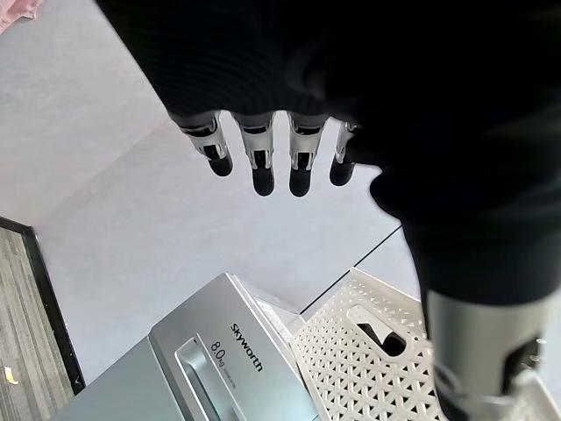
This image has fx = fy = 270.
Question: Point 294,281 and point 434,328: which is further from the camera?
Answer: point 294,281

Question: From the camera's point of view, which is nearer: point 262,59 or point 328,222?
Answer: point 262,59

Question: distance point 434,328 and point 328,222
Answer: about 80.1 centimetres

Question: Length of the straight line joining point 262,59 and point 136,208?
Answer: about 108.1 centimetres

